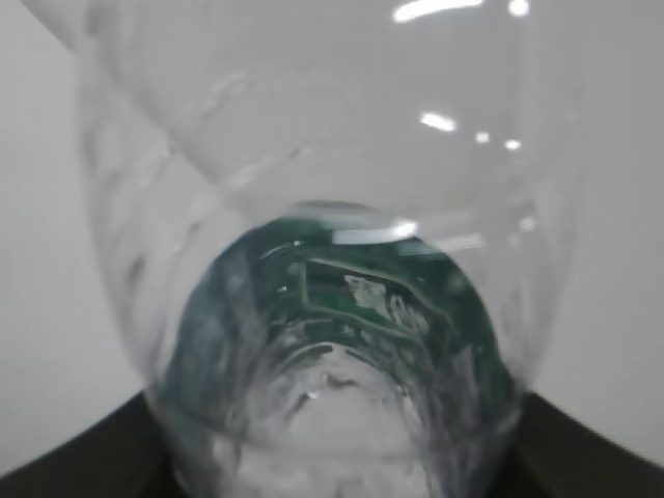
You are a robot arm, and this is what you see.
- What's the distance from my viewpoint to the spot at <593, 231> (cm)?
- 42 centimetres
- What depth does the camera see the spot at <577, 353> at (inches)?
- 18 inches
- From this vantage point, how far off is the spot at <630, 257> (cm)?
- 42 centimetres
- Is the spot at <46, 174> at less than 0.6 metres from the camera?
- yes
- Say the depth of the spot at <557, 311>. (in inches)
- 18 inches
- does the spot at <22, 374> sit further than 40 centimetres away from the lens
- no
